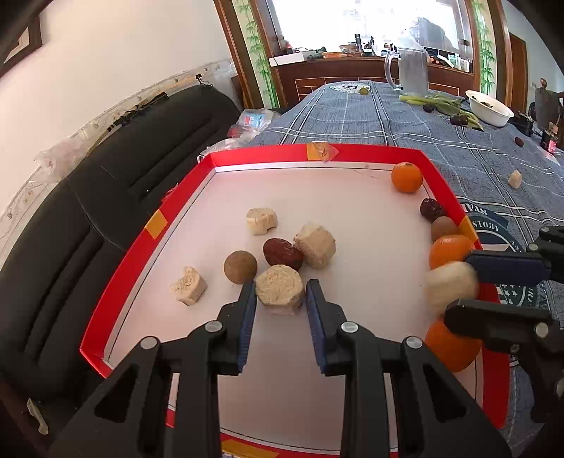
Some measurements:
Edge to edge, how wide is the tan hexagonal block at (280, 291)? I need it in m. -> 0.027
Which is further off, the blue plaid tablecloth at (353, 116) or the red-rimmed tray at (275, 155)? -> blue plaid tablecloth
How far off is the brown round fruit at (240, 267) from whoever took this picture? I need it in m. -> 0.132
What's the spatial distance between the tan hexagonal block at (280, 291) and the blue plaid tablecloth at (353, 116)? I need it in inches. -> 14.8
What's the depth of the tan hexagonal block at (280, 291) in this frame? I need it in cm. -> 11.4
